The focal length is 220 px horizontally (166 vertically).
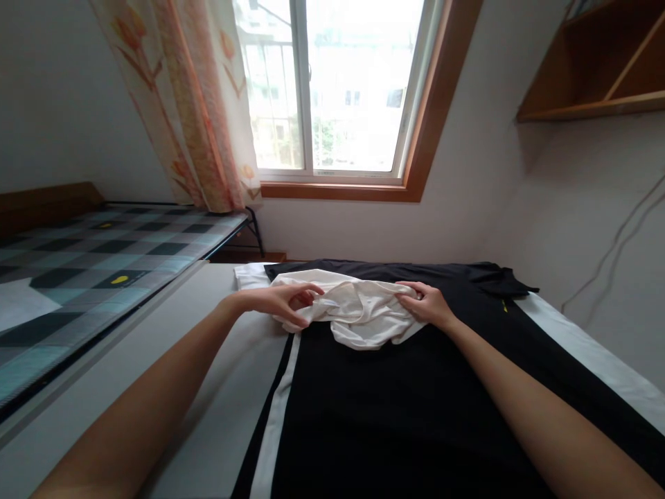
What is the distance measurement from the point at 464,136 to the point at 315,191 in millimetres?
788

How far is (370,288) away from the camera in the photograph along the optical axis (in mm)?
426

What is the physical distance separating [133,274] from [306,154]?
99.4 cm

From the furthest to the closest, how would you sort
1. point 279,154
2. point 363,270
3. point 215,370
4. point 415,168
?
point 279,154 > point 415,168 > point 363,270 > point 215,370

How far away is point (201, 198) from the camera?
1.104m

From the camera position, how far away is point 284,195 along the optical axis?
1241mm

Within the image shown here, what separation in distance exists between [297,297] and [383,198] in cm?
98.0

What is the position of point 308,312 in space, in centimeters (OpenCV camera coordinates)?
(-4.5, 15.7, 41.5)

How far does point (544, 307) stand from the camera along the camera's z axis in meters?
0.433

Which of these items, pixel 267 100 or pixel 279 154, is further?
pixel 279 154

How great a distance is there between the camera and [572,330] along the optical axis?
382mm

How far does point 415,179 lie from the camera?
44.39 inches

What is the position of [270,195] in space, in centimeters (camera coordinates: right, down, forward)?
(-34.4, -40.0, 123.9)

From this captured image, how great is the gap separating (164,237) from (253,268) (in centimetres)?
62.0

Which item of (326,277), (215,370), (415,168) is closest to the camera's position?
(215,370)

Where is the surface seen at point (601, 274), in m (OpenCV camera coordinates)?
(1.001, 0.124, 0.771)

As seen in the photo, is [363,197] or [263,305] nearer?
[263,305]

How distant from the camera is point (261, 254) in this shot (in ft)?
4.601

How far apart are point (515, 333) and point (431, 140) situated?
3.654 ft

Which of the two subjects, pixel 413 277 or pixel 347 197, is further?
pixel 347 197

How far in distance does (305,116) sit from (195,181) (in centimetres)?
64.6

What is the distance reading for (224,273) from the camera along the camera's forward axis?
57.1 cm

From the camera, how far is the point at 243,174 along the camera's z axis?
3.727 ft
